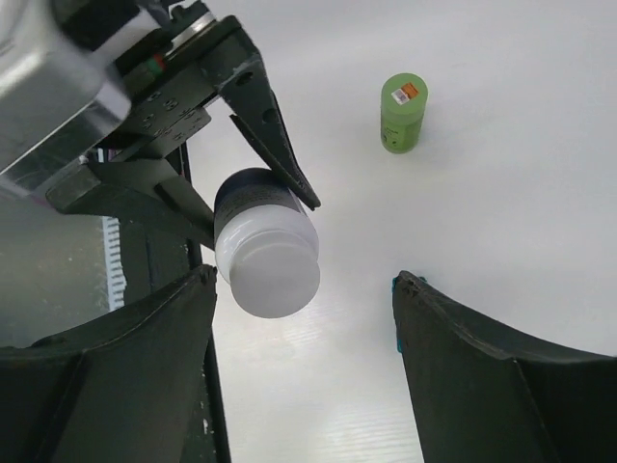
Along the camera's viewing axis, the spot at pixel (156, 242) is 53.3 cm out.
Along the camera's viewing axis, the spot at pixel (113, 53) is 12.2 cm out.
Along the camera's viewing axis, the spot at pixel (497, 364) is 6.6 cm out.
